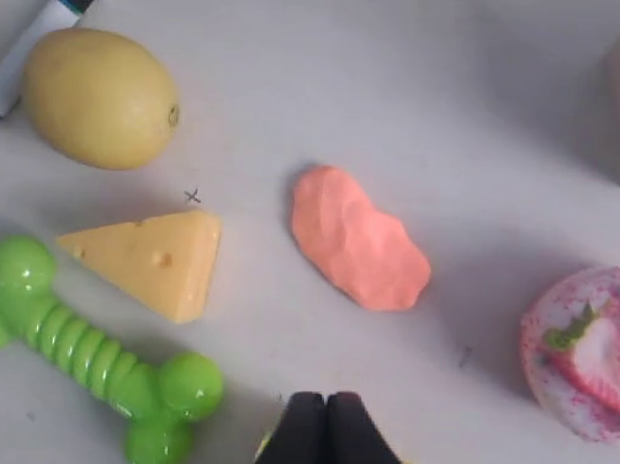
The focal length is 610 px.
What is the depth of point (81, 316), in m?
0.309
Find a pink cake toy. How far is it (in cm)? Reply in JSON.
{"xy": [619, 348], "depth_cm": 21.8}
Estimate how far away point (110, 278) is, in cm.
26.9
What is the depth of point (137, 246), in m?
0.268
